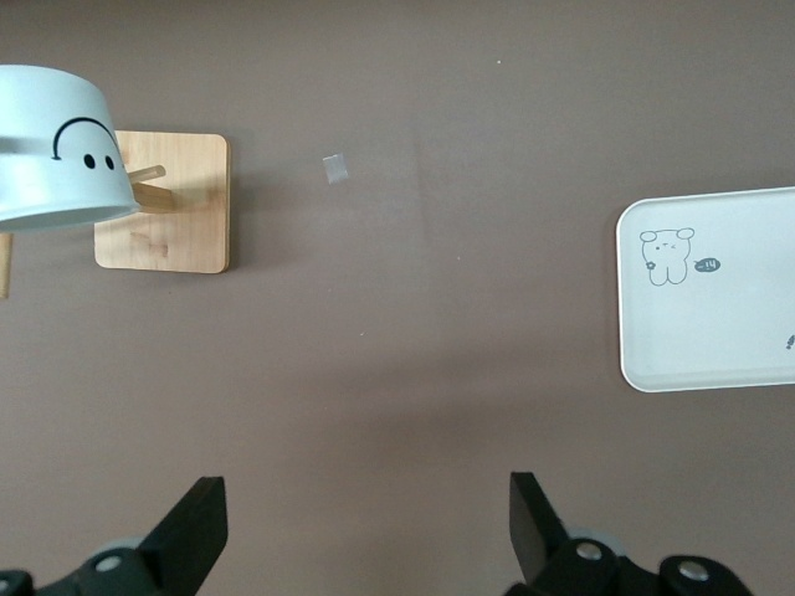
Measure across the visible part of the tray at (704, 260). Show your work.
Real size: about 21.9 cm
Edges: (704, 195), (711, 388)
Size in pixels = sqrt((711 - 704)^2 + (388 - 195)^2) = 193 px
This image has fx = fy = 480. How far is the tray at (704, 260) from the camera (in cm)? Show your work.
Depth = focal length * real size / size in pixels = 480 * 21.9 / 193 = 54.5 cm
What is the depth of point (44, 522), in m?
0.625
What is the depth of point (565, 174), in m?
0.538
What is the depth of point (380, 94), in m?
0.542
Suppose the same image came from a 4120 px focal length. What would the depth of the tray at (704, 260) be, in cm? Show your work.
Depth = focal length * real size / size in pixels = 4120 * 21.9 / 193 = 467.5 cm
